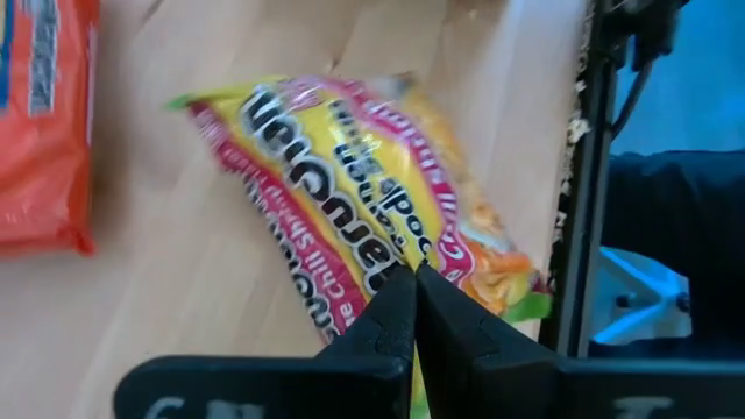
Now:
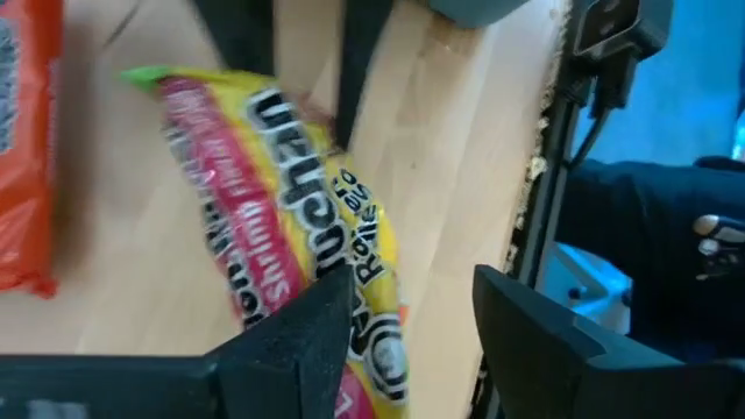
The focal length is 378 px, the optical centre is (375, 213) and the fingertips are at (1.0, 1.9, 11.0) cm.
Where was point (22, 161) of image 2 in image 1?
[63, 118]
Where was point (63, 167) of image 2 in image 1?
[99, 133]
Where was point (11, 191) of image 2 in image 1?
[51, 146]
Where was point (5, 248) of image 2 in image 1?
[47, 201]
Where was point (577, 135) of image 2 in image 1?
[618, 97]
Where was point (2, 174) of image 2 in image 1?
[44, 130]
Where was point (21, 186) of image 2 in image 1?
[62, 142]
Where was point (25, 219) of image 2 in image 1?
[66, 173]
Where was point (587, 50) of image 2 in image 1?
[621, 4]
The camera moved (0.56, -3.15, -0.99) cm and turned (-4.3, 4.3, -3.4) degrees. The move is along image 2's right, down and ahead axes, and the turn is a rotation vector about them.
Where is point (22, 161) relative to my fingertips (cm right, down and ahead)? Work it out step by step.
Match in image 1: (63, 118)
Lens distortion: small
Without the rotation = (63, 118) rotated by (4.3, -4.3, 3.4) degrees = (11, 58)
Shift in y = 58 - 161 = -103 px
Pixels from centre = 58 - 213 = -155 px
Depth = (focal length * move down - pixels from centre * move ahead) / shift = (378 * (-3.15) - (-155) * (-0.99)) / (-103) = (-1190.7 - 153.45) / (-103) = -1344.15 / (-103) = 13.1 cm
Right of the camera ≈ -12.4 cm
Down from the camera ≈ -1.8 cm
Offset = (right, down, depth) - fingertips = (-12.4, -1.8, 13.1) - (1.0, 1.9, 11.0) = (-13.4, -3.7, 2.1) cm
Is that point where the fingertips would close? no
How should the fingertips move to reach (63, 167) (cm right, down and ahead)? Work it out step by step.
Match in image 1: (99, 133)
Lens distortion: small
Without the rotation = (99, 133) rotated by (4.3, -4.3, 3.4) degrees = (53, 78)
Shift in y = 78 - 167 = -89 px
Pixels from centre = 78 - 213 = -135 px
Depth = (focal length * move down - pixels from centre * move ahead) / shift = (378 * (-3.15) - (-135) * (-0.99)) / (-89) = (-1190.7 - 133.65) / (-89) = -1324.35 / (-89) = 14.9 cm
Right of the camera ≈ -12.5 cm
Down from the camera ≈ -1.8 cm
Offset = (right, down, depth) - fingertips = (-12.5, -1.8, 14.9) - (1.0, 1.9, 11.0) = (-13.5, -3.7, 3.9) cm
Is that point where the fingertips would close? no
